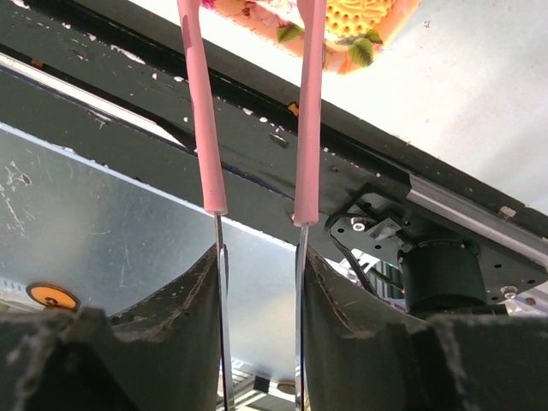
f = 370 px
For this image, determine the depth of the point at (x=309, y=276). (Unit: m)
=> It's about 0.113 m away.
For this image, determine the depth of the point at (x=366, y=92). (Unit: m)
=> It's about 0.248 m away.
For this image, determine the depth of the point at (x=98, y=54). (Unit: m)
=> It's about 0.254 m away.
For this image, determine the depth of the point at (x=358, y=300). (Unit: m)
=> It's about 0.088 m away.
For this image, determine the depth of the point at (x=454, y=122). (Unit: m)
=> It's about 0.255 m away.
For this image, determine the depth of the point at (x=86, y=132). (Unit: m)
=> It's about 0.303 m away.
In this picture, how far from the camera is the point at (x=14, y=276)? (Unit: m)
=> Roughly 0.533 m.
